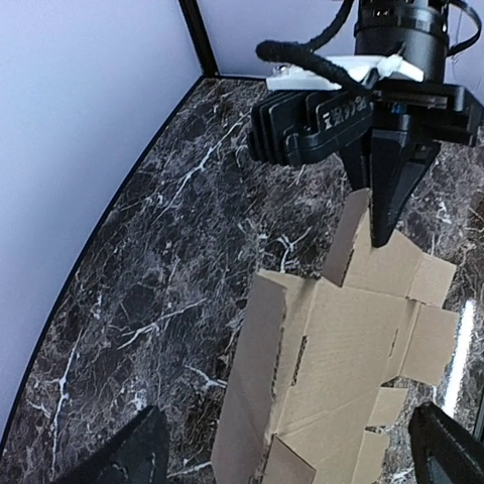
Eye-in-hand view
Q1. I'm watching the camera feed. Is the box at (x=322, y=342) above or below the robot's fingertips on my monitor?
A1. above

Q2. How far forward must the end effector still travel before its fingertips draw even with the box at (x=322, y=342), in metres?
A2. approx. 0.091m

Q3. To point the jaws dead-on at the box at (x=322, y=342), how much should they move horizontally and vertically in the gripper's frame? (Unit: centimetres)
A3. right: 1.8cm, down: 4.3cm

